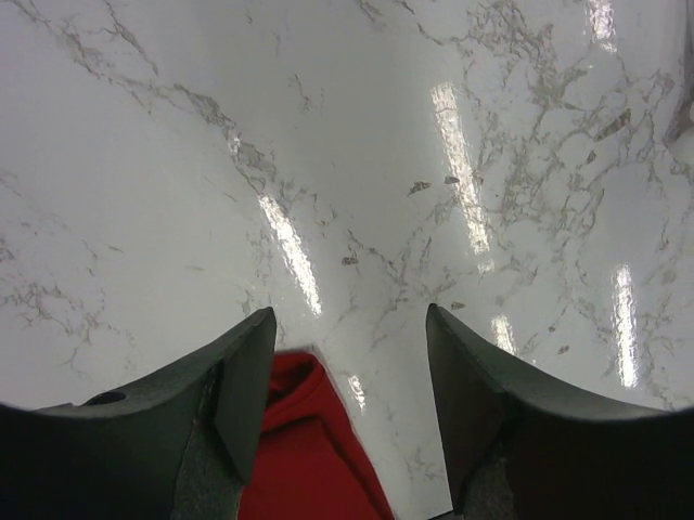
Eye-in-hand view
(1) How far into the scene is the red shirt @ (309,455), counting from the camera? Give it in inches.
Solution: 11.7in.
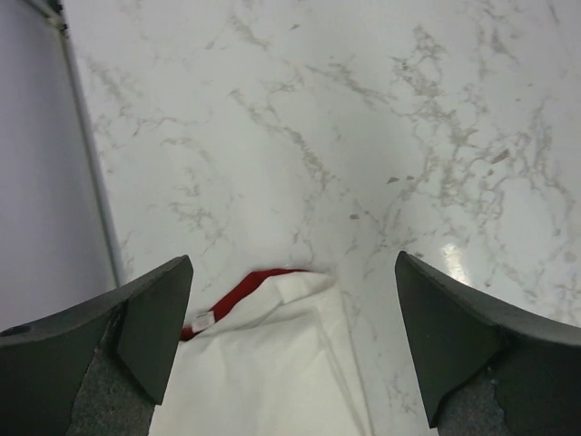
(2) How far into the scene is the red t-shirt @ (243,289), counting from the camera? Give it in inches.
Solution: 16.4in.
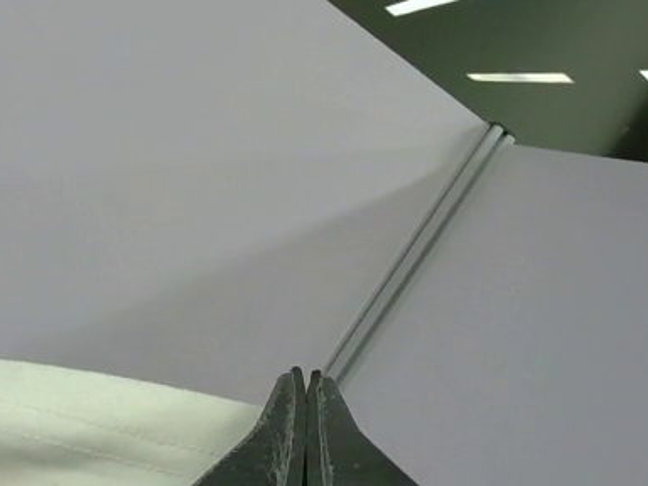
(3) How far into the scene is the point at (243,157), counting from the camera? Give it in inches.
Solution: 28.5in.
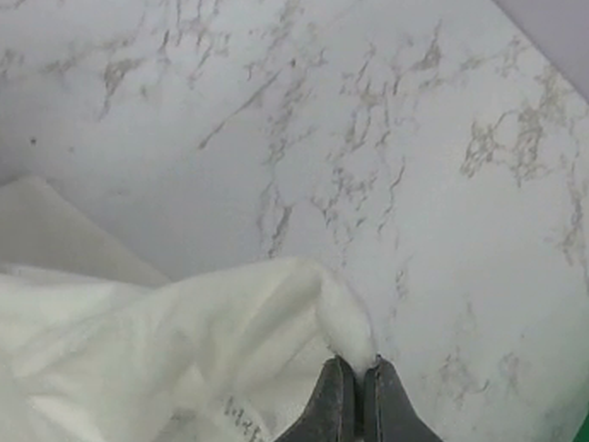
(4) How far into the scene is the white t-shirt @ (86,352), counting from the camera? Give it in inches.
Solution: 8.9in.
